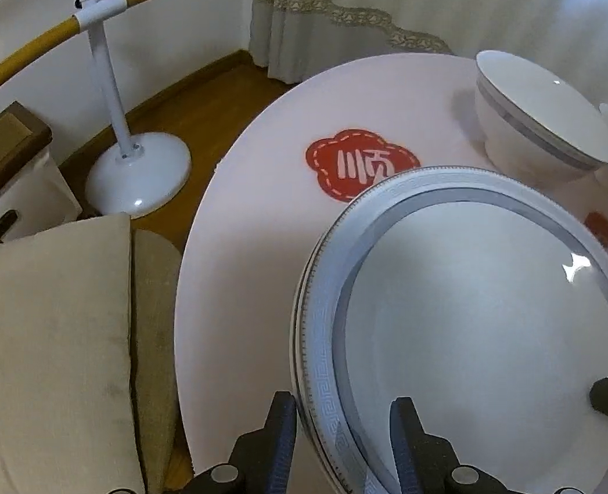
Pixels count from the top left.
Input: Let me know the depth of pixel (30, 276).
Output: 42.4 centimetres.
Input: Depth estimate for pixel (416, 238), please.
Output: 16.4 centimetres.
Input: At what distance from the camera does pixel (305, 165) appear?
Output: 23.2 centimetres.
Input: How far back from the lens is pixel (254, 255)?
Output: 19.2 centimetres.
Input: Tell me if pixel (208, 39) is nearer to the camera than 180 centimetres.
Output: Yep.
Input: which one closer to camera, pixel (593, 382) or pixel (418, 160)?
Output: Pixel (593, 382).
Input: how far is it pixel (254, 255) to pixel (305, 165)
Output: 7.5 centimetres.
